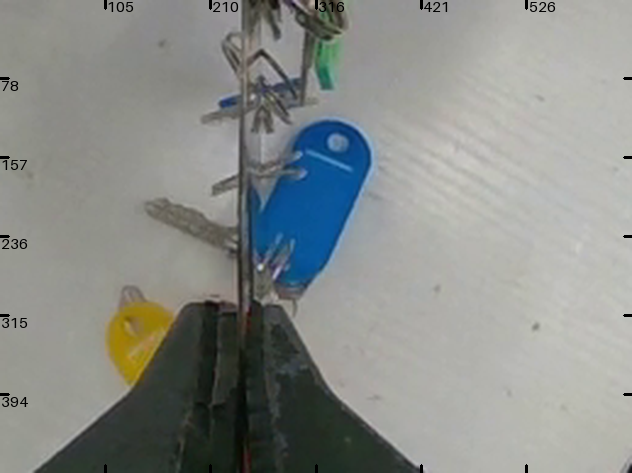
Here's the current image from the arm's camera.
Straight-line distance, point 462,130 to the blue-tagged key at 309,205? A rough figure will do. 5 cm.
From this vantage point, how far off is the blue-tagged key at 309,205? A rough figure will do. 30 cm.
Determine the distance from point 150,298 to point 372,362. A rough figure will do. 7 cm.
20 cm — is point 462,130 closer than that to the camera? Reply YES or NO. NO.
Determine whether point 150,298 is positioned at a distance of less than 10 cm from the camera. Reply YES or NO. NO.
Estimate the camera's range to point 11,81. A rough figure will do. 31 cm.
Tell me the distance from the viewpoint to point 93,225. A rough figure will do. 31 cm.
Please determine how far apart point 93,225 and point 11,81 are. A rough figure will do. 5 cm.
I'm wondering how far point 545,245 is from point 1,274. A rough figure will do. 16 cm.
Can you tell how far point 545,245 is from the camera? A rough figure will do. 30 cm.
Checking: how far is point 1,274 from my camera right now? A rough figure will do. 31 cm.
